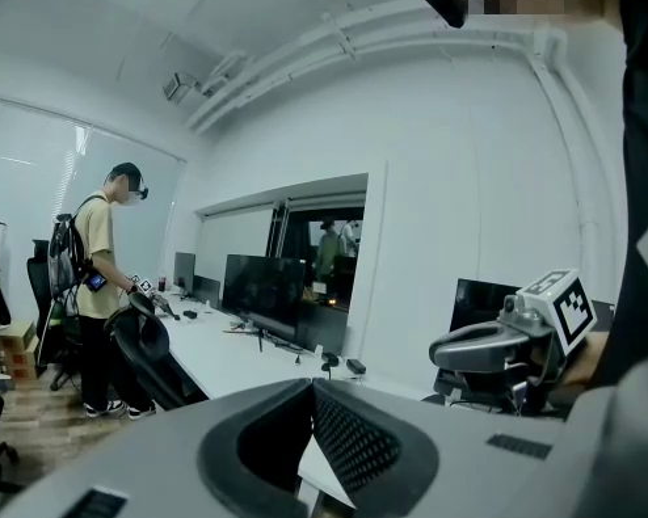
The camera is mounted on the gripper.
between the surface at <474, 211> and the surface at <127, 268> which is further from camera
That's the surface at <127, 268>.
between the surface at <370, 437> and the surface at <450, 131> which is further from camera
That's the surface at <450, 131>.
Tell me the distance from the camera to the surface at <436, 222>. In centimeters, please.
The camera is 88.4 cm from the surface at <436, 222>.
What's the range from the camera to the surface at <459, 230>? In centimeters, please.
I'd estimate 82.6 cm.
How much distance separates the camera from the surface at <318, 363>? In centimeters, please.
Somewhere near 82.8 cm.
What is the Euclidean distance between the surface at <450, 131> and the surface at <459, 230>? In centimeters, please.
Looks like 57.1 cm.
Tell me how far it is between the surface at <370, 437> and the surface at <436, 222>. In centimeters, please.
About 100.3 cm apart.
